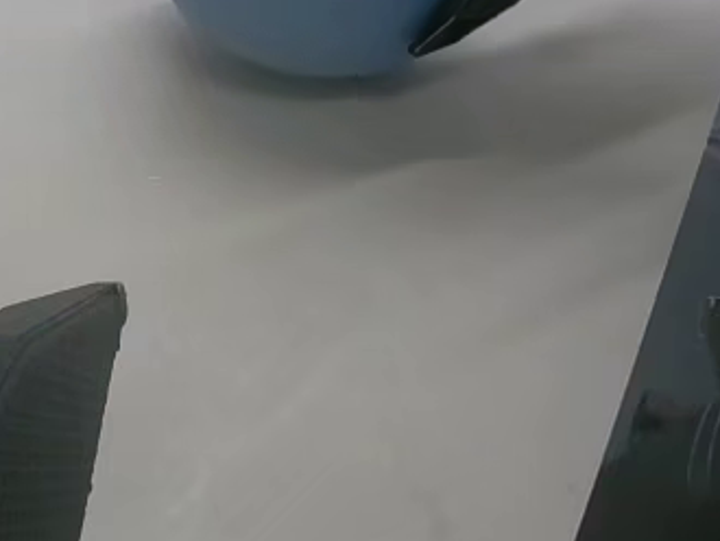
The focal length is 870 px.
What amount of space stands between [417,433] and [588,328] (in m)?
0.07

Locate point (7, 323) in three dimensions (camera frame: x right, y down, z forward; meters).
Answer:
(-0.033, 0.005, 0.081)

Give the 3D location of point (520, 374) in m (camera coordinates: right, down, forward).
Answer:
(0.047, 0.031, 0.255)

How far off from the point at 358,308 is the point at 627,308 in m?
0.09

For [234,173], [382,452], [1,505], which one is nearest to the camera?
[1,505]

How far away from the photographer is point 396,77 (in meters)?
0.35

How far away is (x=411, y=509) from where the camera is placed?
0.729 ft

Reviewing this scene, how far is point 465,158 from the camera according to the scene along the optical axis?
0.32 metres

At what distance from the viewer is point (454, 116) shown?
335mm

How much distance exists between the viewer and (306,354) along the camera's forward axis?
0.829 feet

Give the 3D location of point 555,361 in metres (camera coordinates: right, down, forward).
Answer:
(0.059, 0.027, 0.259)

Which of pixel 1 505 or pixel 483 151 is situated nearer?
pixel 1 505

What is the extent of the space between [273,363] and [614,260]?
12.3 cm

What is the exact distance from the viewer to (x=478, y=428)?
24.0cm

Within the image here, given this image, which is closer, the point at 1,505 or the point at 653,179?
the point at 1,505

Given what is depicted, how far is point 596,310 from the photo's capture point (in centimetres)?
27.5

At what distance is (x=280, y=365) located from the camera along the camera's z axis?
24.9cm

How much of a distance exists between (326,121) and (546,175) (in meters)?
0.08

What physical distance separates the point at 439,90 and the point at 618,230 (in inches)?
3.66

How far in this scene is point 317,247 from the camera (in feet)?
0.93

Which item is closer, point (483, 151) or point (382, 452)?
point (382, 452)

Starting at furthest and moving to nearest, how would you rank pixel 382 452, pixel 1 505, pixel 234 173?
1. pixel 234 173
2. pixel 382 452
3. pixel 1 505

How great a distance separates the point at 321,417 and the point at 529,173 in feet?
0.43
